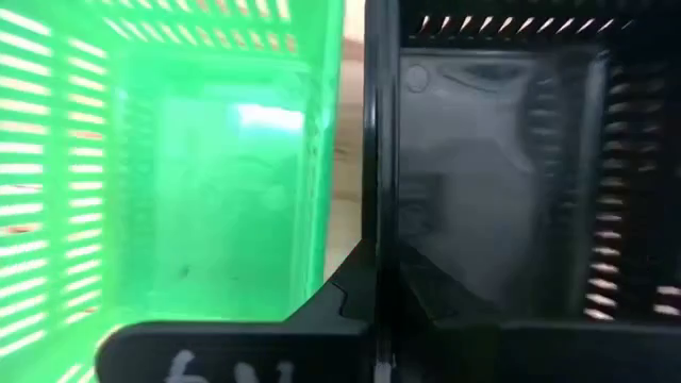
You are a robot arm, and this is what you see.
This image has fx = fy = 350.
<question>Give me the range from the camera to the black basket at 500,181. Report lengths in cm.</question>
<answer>16.8 centimeters</answer>
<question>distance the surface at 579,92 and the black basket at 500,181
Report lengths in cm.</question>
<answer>5.9 centimeters</answer>
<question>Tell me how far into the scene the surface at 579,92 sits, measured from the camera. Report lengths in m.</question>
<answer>0.168 meters</answer>
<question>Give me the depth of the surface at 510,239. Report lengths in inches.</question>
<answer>6.7 inches</answer>
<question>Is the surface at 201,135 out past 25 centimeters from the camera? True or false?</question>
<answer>False</answer>
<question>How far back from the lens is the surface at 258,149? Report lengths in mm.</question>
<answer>168 millimeters</answer>
